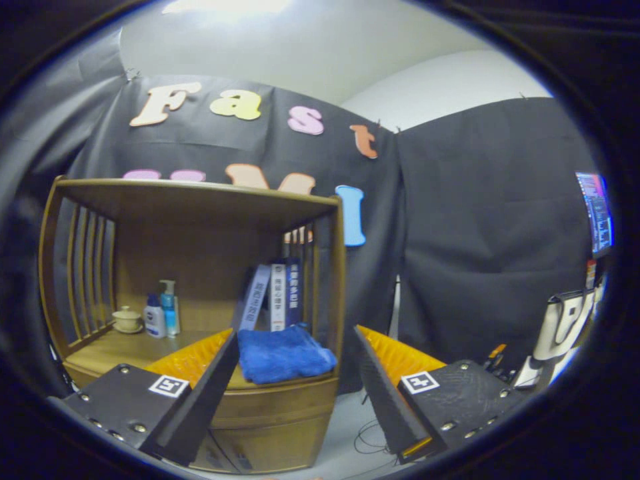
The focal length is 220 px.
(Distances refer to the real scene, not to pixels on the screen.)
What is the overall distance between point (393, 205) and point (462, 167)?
0.473 metres

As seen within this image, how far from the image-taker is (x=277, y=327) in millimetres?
475

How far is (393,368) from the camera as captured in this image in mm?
85

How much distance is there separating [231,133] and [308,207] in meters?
0.657

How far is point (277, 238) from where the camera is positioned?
68.4 centimetres

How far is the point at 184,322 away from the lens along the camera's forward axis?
19.89 inches

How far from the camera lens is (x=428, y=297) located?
0.945 m

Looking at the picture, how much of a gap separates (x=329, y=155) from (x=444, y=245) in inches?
29.05

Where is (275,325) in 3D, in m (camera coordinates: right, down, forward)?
(-0.103, 0.232, 0.475)

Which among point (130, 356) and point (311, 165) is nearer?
point (130, 356)

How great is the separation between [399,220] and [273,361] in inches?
40.48

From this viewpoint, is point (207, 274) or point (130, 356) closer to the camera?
point (130, 356)

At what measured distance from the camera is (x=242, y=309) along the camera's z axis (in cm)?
47.6

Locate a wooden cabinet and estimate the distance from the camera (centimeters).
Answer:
[198, 267], 55.5 centimeters

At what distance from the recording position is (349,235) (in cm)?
92.5

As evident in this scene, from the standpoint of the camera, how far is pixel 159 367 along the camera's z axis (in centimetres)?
6.6

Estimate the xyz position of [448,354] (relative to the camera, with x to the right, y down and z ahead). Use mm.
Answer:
(659, 629, 798)

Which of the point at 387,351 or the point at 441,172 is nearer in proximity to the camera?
the point at 387,351
